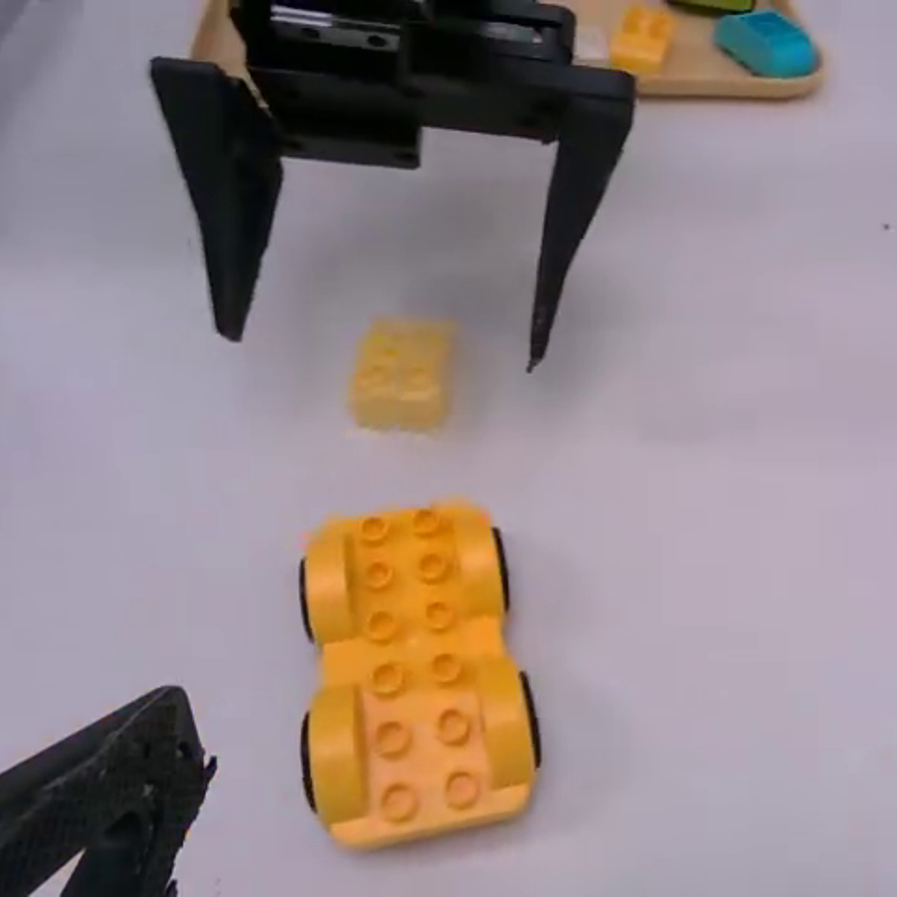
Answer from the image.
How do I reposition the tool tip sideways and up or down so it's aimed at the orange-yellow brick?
Right by 2.0 inches, up by 4.3 inches.
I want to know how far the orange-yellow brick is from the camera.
17.2 inches.
